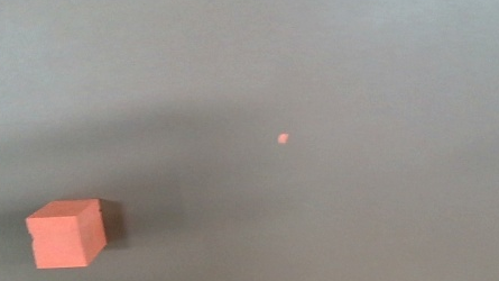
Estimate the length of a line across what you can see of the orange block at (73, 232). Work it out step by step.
Actual size ≈ 7.7 cm
Endpoints: (32, 240), (102, 228)
Apparent size = √((102 - 32)² + (240 - 228)²) = 71 px
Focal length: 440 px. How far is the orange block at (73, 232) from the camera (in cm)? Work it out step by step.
Distance = focal length · actual size / apparent size = 440 · 7.7 / 71 = 47.7 cm
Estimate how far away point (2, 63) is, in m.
0.487
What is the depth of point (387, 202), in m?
0.519
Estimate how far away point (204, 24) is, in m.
0.467
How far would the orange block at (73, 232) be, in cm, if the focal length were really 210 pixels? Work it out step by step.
Distance = focal length · actual size / apparent size = 210 · 7.7 / 71 = 22.8 cm
